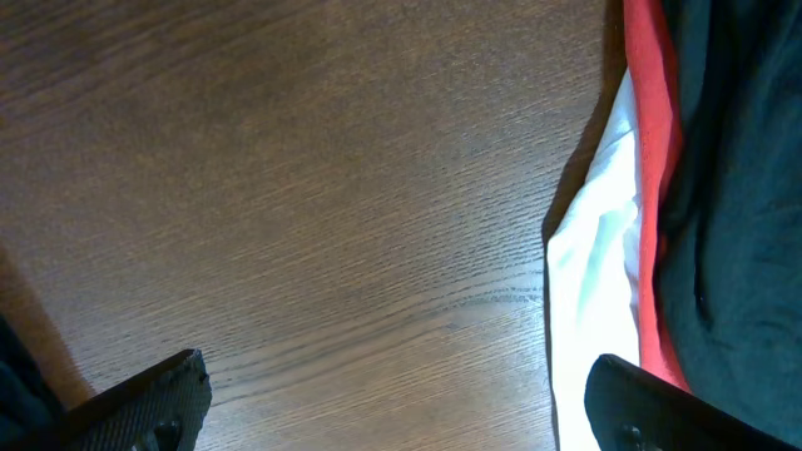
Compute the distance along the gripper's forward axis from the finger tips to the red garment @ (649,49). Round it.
12 centimeters
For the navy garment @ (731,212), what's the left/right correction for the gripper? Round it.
right 15 centimeters
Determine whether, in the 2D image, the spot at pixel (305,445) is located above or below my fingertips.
below
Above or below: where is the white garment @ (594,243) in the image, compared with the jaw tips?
above
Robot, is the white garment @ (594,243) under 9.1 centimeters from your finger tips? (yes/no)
no
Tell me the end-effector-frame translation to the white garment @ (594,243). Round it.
right 10 centimeters, then down 3 centimeters, then forward 12 centimeters
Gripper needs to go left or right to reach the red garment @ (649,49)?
right
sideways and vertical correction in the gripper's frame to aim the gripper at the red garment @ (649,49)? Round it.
right 11 centimeters, then up 7 centimeters
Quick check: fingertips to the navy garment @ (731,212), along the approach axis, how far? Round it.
9 centimeters
